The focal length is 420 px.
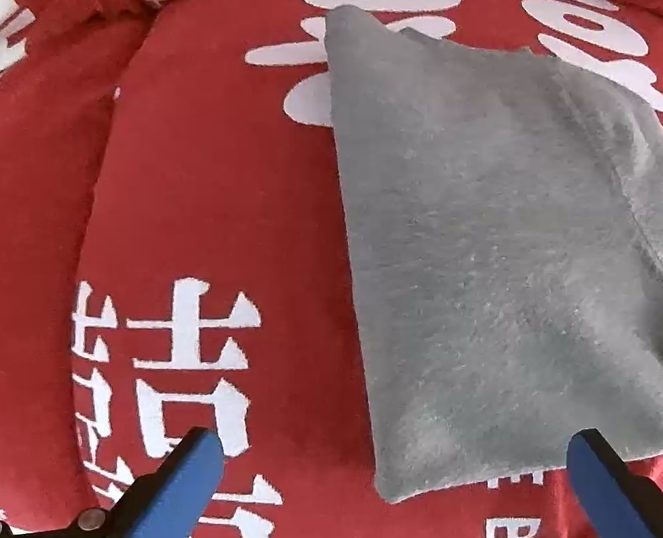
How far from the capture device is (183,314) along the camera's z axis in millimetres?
258

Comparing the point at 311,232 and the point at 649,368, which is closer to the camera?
the point at 649,368

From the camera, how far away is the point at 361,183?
21.1 cm

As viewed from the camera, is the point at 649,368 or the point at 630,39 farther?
the point at 630,39

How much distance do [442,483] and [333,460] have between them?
72mm

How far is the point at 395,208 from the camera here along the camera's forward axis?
0.662 feet

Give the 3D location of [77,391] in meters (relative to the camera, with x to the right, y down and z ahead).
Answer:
(-0.206, 0.089, 0.277)

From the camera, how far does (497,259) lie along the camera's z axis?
19.1 centimetres

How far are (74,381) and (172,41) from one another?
31.0 centimetres

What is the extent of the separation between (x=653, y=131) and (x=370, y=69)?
7.71 inches

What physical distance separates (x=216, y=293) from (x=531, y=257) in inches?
7.34

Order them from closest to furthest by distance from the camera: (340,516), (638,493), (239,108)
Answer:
(638,493) → (340,516) → (239,108)

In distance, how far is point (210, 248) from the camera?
0.27 meters

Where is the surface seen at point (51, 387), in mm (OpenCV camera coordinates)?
(-236, 88, 277)

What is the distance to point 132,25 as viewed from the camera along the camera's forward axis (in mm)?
365

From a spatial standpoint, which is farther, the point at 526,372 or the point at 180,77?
the point at 180,77

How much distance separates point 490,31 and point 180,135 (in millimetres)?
267

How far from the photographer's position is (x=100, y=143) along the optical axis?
332mm

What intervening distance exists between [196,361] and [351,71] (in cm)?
19.9

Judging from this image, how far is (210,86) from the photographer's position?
305 millimetres

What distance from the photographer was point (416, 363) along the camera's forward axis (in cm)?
19.2

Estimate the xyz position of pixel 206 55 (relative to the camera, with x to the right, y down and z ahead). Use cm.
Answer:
(-11.3, -18.5, 31.7)

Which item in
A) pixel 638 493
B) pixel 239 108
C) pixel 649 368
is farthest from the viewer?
pixel 239 108
